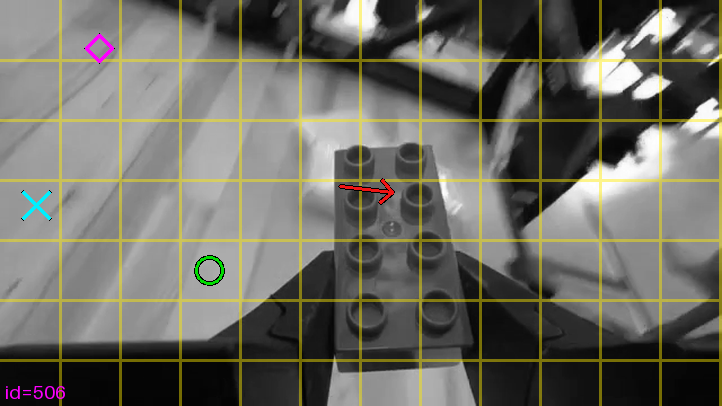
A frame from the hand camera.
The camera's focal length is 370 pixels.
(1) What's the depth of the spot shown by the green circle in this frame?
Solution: 27.7 cm
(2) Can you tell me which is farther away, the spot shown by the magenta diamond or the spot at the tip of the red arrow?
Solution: The spot shown by the magenta diamond
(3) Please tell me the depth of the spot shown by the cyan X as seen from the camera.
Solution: 26.2 cm
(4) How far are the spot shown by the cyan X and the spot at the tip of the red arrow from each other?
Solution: 29.1 cm
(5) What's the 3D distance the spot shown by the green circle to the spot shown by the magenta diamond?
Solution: 29.6 cm
